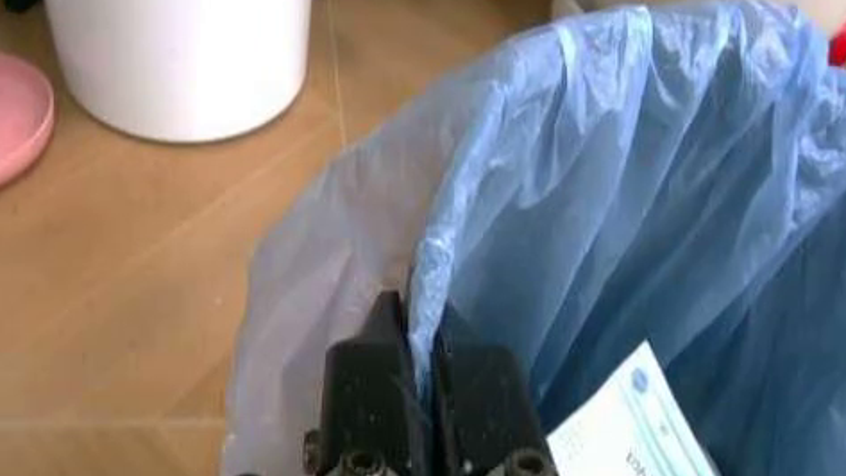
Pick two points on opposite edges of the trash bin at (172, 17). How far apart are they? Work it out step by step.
Real size: about 31.2 cm
Endpoints: (49, 17), (308, 17)
Apparent size = 308 - 49 = 259 px
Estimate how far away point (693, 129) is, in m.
0.19
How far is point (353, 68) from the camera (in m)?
0.89
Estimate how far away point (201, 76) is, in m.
0.68
